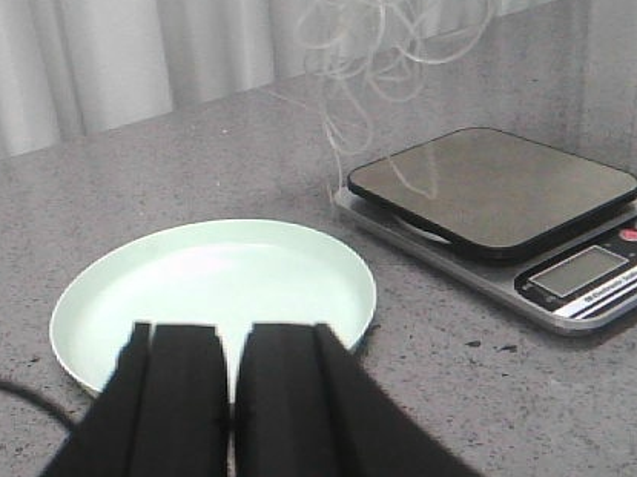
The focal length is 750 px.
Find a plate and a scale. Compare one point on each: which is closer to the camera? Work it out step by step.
Plate: at (229, 273), depth ≈ 48.6 cm
Scale: at (622, 256), depth ≈ 41.5 cm
Depths: 41.5 < 48.6
Answer: scale
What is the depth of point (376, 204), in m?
0.49
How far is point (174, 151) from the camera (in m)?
0.71
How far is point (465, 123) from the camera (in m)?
0.68
